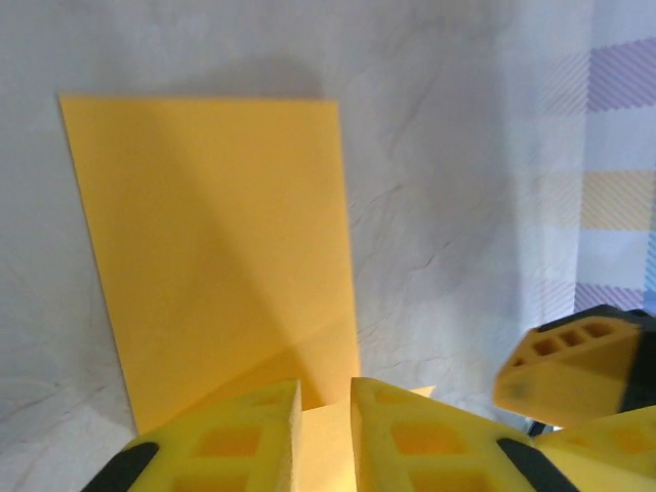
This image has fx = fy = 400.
Pixel (22, 443) sits 9.0 centimetres from the camera.
Pixel (627, 71) sits 56.2 centimetres from the camera.
Pixel (26, 248) sits 8.7 centimetres from the camera.
Pixel (420, 31) sits 20.1 centimetres from the camera.
